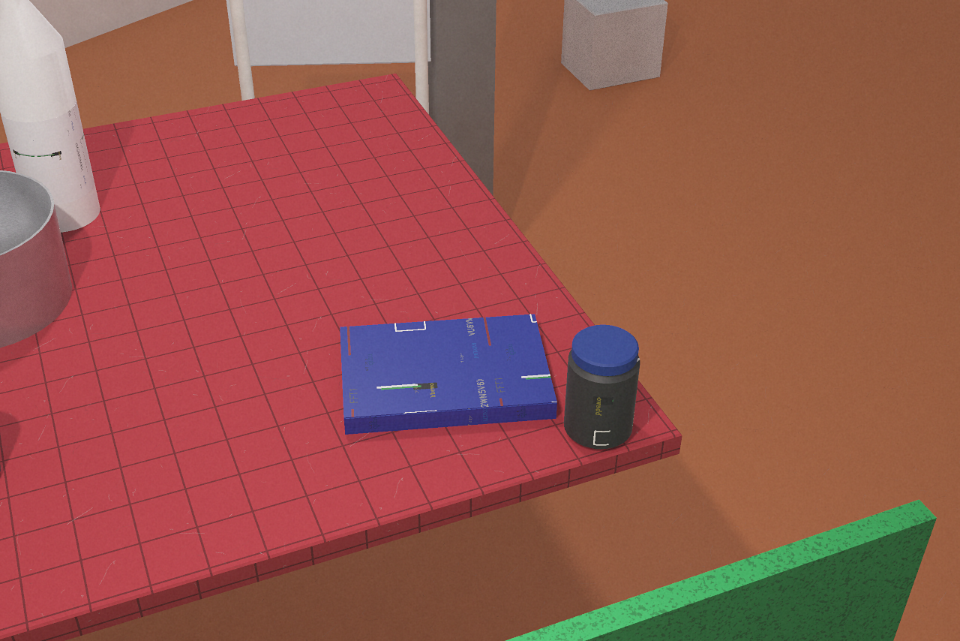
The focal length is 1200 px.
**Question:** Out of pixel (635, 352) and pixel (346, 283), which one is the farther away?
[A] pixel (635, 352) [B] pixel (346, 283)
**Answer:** [B]

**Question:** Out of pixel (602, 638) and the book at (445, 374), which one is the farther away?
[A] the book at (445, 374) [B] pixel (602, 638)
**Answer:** [A]

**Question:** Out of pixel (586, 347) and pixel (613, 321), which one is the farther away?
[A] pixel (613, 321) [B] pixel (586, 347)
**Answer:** [A]

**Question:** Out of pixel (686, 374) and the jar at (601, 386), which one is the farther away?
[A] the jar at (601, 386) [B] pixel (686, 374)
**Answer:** [B]

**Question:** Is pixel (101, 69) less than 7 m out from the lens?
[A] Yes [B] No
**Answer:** [A]

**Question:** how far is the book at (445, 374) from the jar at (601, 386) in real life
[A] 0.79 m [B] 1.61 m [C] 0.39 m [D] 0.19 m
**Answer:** [D]

